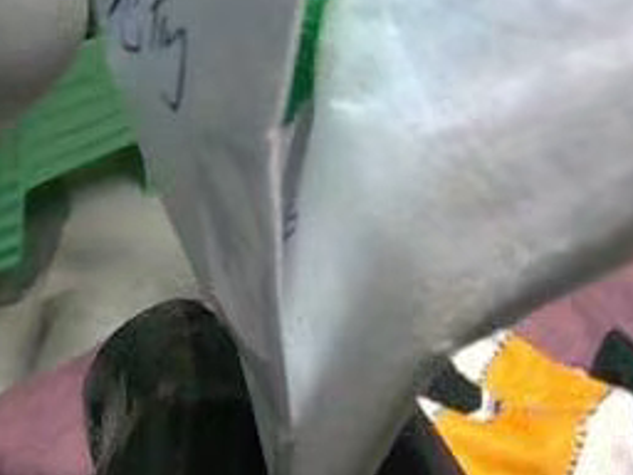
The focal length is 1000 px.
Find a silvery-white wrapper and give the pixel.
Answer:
(473,45)

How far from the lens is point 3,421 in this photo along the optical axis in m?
0.452

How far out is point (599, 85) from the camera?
62 mm

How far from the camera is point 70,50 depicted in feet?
2.524

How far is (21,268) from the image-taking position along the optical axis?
112.5cm

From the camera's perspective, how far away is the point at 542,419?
1.705 feet

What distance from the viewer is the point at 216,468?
60 millimetres

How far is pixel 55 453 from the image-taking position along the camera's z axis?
16.80 inches
